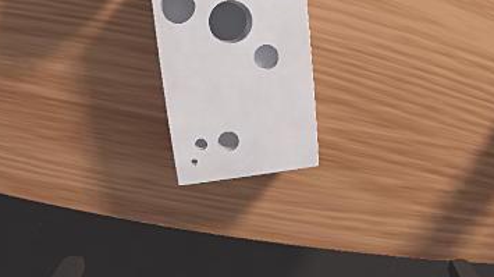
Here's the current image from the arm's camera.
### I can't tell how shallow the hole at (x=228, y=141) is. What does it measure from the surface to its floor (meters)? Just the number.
0.013

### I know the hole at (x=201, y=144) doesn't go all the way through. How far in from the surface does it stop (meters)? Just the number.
0.009

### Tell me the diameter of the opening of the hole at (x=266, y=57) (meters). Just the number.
0.021

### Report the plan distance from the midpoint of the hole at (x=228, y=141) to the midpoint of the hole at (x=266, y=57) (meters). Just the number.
0.077

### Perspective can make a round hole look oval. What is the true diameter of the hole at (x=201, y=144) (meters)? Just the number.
0.010

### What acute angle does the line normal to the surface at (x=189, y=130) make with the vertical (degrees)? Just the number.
0

